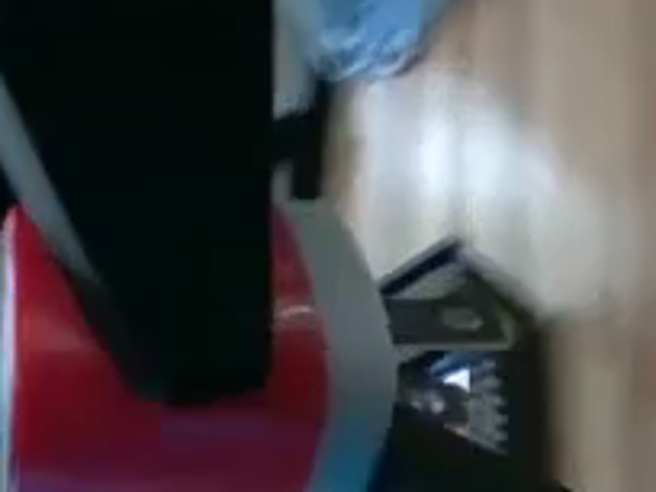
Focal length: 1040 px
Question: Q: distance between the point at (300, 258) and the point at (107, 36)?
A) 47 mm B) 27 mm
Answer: B

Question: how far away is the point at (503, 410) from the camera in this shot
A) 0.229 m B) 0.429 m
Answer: B

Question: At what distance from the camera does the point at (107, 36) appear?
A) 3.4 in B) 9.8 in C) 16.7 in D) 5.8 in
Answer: A

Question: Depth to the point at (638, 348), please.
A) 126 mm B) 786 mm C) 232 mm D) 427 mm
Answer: D

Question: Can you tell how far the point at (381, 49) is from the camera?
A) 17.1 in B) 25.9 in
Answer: B

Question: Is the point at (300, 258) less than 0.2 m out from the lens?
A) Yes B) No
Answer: A

